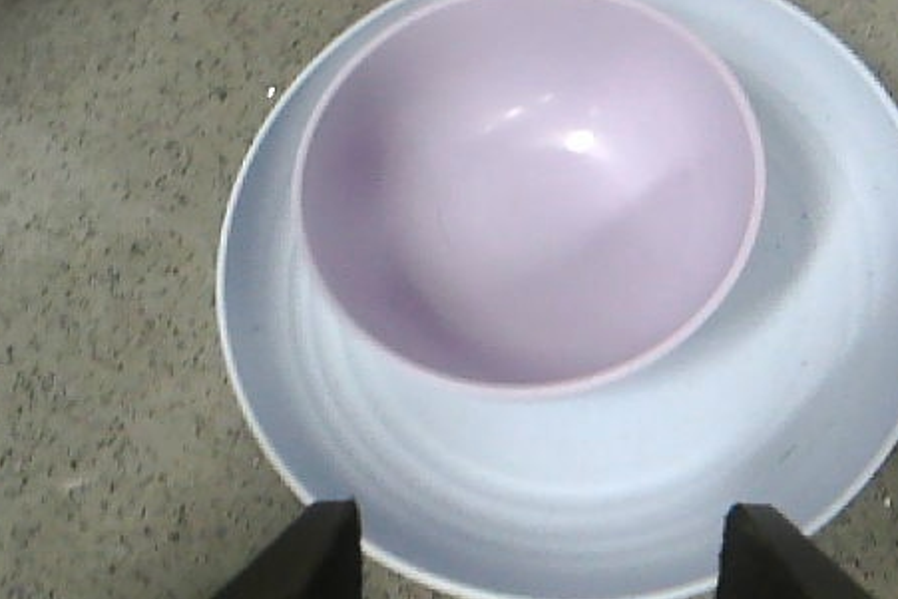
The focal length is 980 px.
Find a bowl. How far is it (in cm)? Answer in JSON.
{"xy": [530, 170], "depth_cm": 33.8}
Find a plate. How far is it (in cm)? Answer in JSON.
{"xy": [556, 504], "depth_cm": 30.0}
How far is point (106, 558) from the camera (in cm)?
31.4
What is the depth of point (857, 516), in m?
0.30
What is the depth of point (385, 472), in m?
0.30
